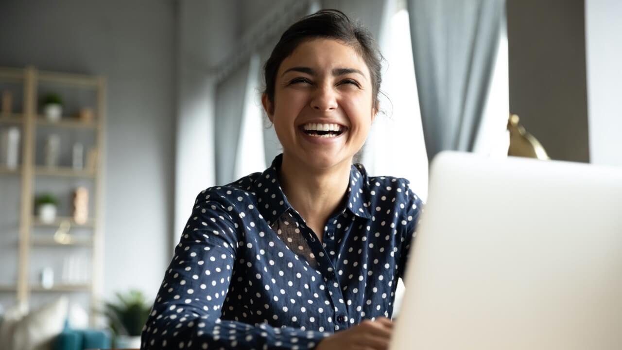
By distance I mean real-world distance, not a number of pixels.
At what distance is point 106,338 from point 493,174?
419cm

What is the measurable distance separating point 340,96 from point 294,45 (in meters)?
0.14

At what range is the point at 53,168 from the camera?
625cm

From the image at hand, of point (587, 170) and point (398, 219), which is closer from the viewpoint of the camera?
point (587, 170)

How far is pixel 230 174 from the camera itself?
19.7 ft

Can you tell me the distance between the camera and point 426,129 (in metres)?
2.90

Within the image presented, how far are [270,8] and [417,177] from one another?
2.39m

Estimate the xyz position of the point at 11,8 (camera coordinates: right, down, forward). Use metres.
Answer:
(-2.89, -1.60, 6.42)

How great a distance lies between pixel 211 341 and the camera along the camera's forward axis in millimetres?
724

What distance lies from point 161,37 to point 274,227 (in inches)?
238

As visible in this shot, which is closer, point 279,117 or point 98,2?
point 279,117

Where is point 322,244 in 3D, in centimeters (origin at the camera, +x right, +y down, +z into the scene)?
(2, 14, 129)

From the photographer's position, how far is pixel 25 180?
20.1 ft

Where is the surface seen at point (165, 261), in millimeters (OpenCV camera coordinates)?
(-1479, 877, 6770)

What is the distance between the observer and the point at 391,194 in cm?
137

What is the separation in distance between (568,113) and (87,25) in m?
5.72

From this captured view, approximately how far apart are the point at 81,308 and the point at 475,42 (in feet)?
16.1

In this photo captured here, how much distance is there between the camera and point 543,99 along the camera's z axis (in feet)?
6.76

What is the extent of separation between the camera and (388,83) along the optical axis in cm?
342

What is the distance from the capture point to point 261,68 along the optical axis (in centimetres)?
526

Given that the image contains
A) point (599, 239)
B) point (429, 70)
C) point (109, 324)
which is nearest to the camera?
point (599, 239)

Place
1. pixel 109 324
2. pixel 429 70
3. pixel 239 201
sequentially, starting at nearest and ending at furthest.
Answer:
pixel 239 201
pixel 429 70
pixel 109 324

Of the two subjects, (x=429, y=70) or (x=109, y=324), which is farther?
(x=109, y=324)
